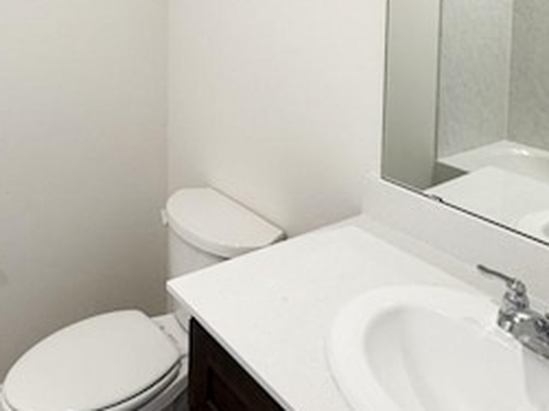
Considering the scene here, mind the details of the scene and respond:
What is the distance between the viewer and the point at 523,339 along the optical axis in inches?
40.3

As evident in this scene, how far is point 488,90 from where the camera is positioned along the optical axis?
4.17ft

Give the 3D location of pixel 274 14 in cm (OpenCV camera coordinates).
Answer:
(0, -52, 162)

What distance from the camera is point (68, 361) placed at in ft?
5.11

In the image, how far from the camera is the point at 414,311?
3.66 ft

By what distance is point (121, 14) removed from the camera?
1945mm

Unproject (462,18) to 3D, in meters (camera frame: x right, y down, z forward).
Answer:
(0.39, -0.40, 1.29)

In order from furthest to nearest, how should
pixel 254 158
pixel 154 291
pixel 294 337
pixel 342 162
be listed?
pixel 154 291 > pixel 254 158 > pixel 342 162 > pixel 294 337

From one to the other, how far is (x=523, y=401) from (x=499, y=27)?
68 centimetres

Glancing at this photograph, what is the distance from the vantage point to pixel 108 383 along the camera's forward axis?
1.50 metres

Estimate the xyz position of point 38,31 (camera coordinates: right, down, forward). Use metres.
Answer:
(-0.73, -0.53, 1.77)

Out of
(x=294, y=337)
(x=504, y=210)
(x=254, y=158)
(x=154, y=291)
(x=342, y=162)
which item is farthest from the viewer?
(x=154, y=291)

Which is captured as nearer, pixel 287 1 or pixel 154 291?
pixel 287 1

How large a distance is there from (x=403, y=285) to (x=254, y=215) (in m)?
0.73

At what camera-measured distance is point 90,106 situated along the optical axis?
196 centimetres

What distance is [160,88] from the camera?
213 cm

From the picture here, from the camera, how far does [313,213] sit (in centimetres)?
166

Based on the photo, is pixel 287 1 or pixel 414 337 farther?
pixel 287 1

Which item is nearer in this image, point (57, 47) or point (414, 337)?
point (414, 337)

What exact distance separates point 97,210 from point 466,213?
4.23ft

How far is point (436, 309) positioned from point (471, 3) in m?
0.62

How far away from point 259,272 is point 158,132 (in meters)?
1.10

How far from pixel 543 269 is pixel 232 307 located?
1.79 ft
